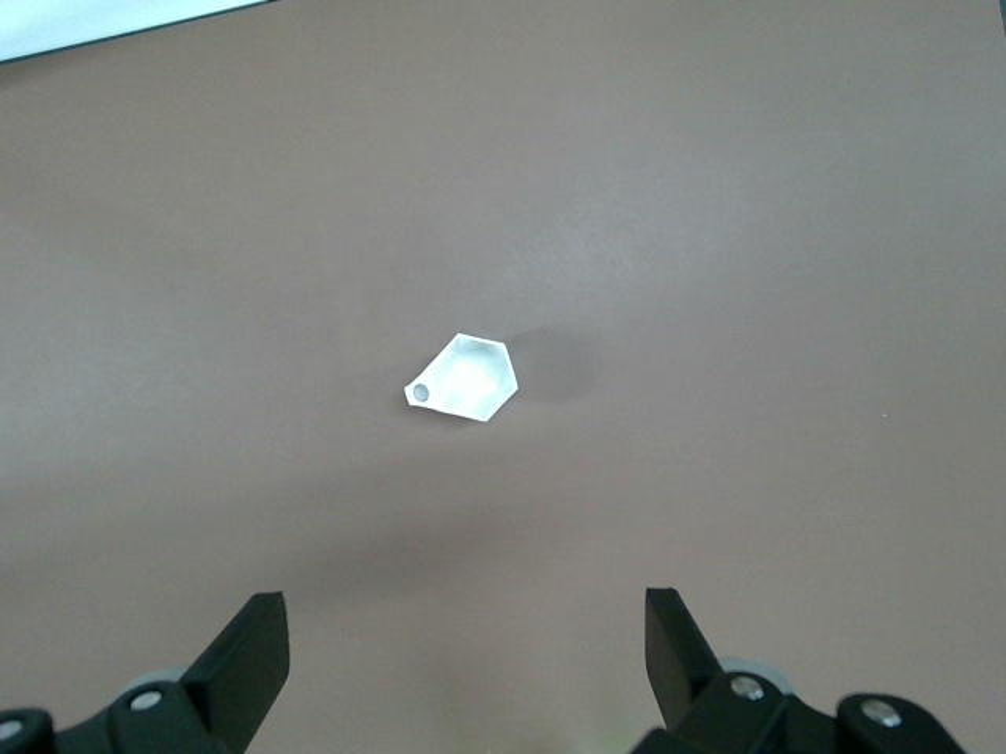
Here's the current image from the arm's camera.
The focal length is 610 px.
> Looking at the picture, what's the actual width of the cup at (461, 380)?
9.6cm.
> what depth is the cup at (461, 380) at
61.6cm.
